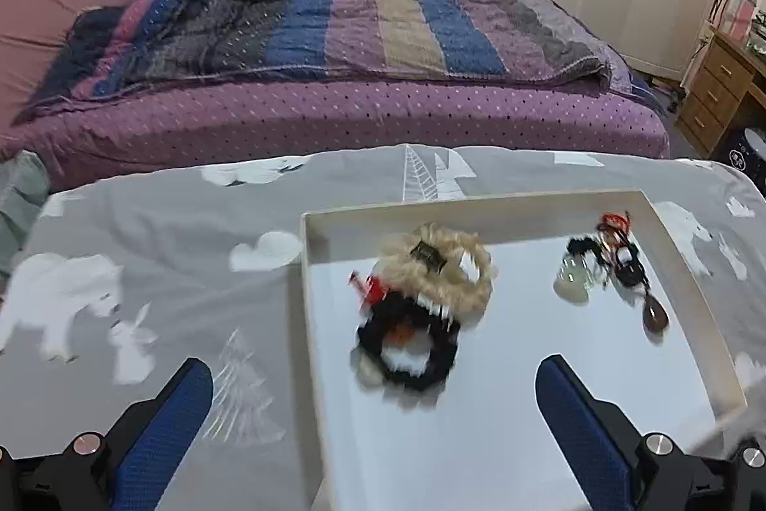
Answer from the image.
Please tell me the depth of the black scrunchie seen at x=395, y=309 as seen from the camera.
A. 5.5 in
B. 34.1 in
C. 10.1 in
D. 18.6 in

C. 10.1 in

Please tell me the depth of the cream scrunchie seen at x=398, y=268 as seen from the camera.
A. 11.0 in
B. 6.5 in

A. 11.0 in

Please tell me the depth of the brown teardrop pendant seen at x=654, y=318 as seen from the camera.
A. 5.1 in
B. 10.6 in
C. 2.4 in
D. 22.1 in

B. 10.6 in

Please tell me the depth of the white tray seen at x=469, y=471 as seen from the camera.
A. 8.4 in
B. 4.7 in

A. 8.4 in

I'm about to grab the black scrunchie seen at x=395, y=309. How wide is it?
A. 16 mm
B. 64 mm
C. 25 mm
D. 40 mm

B. 64 mm

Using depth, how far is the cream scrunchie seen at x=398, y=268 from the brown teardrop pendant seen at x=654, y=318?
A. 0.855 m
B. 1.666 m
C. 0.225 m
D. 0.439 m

C. 0.225 m

